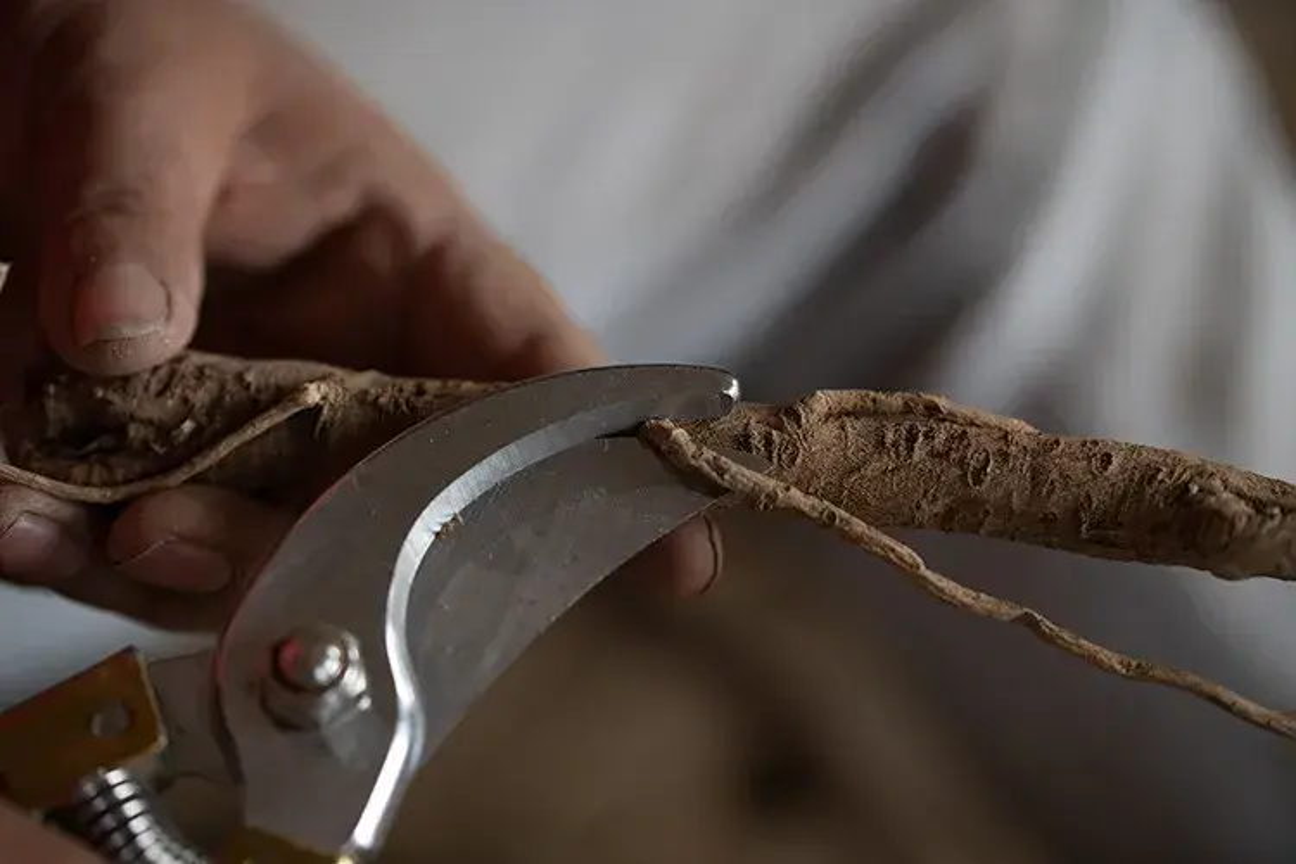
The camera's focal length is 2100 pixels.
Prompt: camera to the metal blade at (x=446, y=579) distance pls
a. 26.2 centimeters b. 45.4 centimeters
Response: a.

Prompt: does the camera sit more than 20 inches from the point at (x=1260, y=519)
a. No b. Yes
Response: a.

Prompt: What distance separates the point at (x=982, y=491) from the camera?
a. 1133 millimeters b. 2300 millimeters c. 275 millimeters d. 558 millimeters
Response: c.

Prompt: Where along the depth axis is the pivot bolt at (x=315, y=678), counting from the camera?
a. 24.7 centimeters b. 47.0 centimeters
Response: a.

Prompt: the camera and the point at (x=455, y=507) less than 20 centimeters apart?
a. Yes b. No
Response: b.

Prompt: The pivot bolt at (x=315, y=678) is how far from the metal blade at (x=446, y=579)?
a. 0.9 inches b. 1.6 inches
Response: a.

